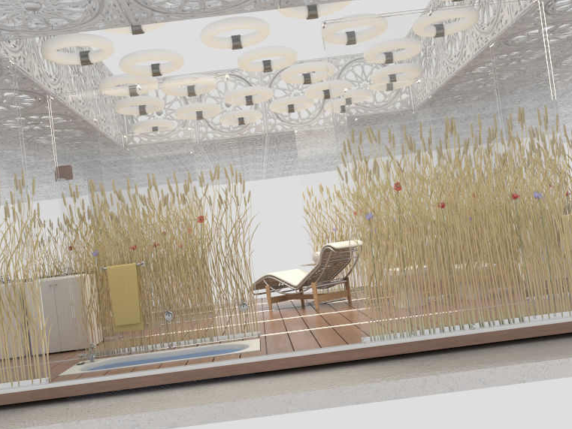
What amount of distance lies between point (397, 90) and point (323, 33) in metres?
0.75

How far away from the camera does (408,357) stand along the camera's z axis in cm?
539

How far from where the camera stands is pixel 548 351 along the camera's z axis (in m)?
4.95

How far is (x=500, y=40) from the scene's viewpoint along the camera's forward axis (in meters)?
5.45

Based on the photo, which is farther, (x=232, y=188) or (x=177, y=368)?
(x=232, y=188)

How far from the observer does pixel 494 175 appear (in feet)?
17.7

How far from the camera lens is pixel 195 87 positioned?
6.58 metres

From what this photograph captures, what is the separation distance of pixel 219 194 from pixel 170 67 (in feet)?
6.40

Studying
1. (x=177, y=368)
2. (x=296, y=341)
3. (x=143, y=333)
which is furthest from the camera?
(x=143, y=333)

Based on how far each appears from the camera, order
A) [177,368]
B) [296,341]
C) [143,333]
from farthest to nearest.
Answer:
1. [143,333]
2. [296,341]
3. [177,368]

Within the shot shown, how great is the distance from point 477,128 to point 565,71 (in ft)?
6.49

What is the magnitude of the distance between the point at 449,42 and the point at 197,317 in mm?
3400

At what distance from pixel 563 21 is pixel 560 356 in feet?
12.7

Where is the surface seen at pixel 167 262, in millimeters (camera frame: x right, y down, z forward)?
(-1163, 471, 6485)

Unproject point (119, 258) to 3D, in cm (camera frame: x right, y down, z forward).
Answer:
(-162, 43, 647)

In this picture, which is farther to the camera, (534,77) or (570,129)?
(570,129)

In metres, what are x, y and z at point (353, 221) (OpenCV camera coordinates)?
(0.54, 0.05, 5.33)

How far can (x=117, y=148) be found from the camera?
652 centimetres

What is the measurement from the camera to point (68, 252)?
6.45m

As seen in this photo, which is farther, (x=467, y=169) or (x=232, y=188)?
(x=232, y=188)

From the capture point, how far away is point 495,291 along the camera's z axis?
5349mm

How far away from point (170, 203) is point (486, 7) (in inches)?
131

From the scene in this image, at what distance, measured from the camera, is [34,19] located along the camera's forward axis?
541 centimetres
